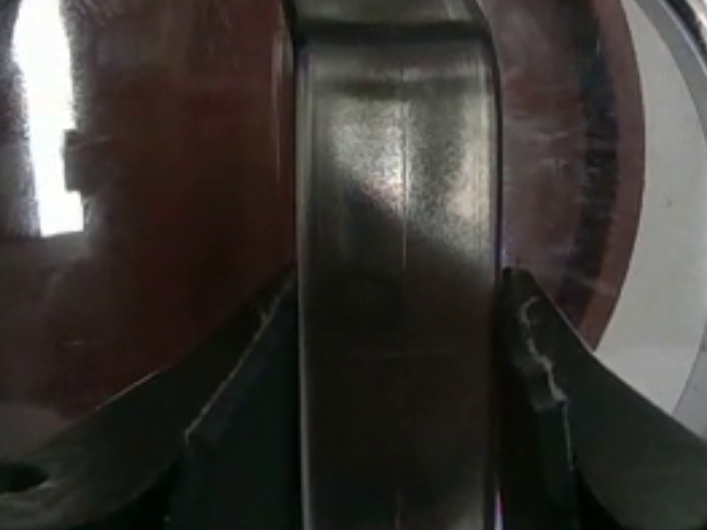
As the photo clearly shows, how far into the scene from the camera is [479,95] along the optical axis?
0.117 metres

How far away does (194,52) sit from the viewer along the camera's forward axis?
0.150 metres

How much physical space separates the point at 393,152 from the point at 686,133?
6.6 centimetres

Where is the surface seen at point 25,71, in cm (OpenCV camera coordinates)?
(-4.5, -2.7, 14.7)

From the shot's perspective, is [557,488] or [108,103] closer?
[557,488]

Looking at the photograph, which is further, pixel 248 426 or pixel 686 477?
pixel 248 426

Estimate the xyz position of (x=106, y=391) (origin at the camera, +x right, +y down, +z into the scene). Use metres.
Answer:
(-0.036, 0.018, 0.163)

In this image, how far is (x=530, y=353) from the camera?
0.351 feet

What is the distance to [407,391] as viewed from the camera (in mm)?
126

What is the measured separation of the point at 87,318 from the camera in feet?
0.521

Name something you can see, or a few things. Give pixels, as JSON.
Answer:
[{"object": "smoky clear domed lid", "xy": [76, 189]}]

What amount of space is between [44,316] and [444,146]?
0.231ft

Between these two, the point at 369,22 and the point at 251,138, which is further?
the point at 251,138

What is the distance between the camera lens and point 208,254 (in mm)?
159

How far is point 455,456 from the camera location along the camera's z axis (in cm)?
12.9

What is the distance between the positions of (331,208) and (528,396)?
3.5 centimetres

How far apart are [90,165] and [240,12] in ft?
0.100

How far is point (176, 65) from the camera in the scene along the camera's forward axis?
5.91 inches
